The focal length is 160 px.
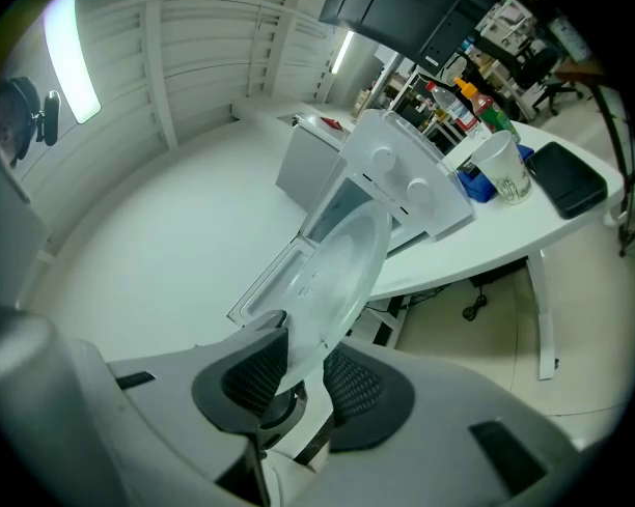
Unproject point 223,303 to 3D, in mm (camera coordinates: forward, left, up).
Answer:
(837, 566, -302)

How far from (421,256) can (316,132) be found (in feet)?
3.018

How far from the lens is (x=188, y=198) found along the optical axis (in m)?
0.996

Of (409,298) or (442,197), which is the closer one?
(442,197)

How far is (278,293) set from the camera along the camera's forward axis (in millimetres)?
474

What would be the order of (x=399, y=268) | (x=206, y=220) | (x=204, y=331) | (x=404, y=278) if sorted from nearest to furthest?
(x=404, y=278)
(x=399, y=268)
(x=204, y=331)
(x=206, y=220)

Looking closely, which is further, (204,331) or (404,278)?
(204,331)

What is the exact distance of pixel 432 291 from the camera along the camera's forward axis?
3.492ft

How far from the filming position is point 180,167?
1.072 metres

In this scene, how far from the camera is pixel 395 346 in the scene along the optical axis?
3.317 ft

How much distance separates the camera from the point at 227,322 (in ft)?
2.639

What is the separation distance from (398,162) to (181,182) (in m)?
1.595

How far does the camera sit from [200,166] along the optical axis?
115.3 centimetres

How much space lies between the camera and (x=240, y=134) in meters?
1.497

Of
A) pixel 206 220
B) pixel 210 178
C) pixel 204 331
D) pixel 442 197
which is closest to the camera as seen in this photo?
pixel 442 197

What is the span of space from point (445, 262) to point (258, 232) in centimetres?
109.0

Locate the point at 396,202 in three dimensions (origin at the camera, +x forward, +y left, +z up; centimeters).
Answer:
(30.5, -16.7, 10.7)

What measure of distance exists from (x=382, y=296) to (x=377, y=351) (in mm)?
296

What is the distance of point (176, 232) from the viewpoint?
875 mm

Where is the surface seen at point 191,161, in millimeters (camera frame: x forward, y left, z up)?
(1141, 1213, 909)

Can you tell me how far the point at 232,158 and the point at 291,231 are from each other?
3.333ft

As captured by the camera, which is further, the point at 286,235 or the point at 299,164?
the point at 286,235

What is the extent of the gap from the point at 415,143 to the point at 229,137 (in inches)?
81.17
